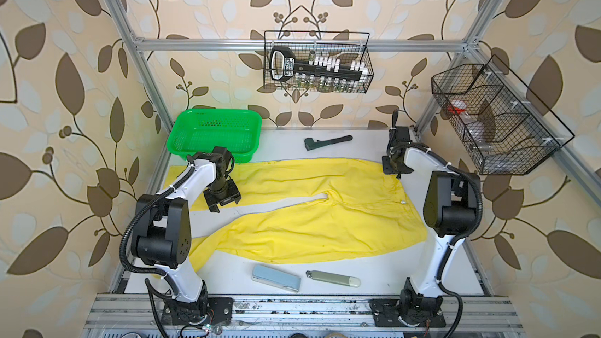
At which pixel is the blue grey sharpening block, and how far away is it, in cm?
(262, 273), 78.4 cm
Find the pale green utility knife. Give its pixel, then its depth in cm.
(354, 281), 79.9 cm
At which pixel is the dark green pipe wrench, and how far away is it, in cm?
(310, 144), 116.0 cm
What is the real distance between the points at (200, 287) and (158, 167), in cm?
66.0
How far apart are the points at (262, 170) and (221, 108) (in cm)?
34.9
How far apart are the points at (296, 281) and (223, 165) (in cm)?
41.2
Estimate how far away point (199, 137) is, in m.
1.198
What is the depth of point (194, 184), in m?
0.571
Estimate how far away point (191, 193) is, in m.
0.557
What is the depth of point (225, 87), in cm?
109.0
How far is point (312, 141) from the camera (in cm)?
116.6
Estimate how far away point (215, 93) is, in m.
1.114
